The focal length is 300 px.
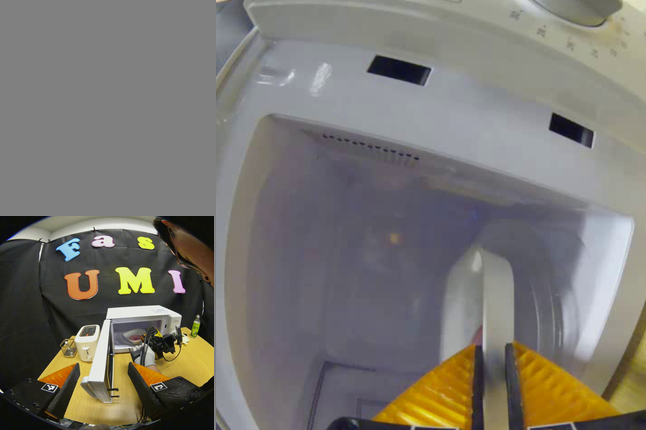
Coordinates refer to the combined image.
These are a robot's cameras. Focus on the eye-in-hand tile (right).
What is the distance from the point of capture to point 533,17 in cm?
7.9

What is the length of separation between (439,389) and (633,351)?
0.143 meters

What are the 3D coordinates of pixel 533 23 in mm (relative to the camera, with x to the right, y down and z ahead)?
(33, -82, 80)

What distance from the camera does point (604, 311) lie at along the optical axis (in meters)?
0.137

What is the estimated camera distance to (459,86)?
114 mm

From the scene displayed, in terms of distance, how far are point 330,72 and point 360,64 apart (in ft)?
0.043

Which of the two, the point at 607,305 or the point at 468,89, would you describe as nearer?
the point at 468,89

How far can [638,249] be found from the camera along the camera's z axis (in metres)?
0.134

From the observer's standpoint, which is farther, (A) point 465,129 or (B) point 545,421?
(A) point 465,129

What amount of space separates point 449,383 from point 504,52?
0.143m

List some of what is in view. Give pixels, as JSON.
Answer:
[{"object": "plate", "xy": [487, 298]}]

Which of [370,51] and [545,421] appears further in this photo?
[370,51]

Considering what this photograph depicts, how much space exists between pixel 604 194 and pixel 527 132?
0.056 metres

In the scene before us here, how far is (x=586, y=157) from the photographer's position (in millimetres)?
126

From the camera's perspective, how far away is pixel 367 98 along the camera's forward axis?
0.108 metres

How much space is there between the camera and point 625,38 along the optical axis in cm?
8.4

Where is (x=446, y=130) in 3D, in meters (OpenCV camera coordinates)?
(0.005, -0.040, 0.115)

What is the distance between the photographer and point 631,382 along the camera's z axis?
4.87 inches
